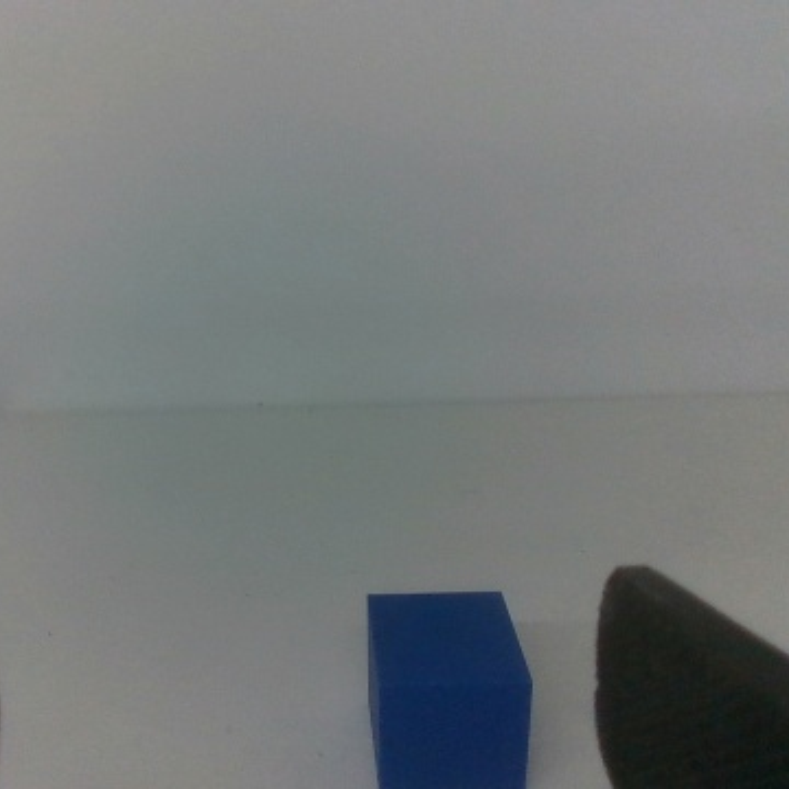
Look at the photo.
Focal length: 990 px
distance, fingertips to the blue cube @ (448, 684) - 8.4 in
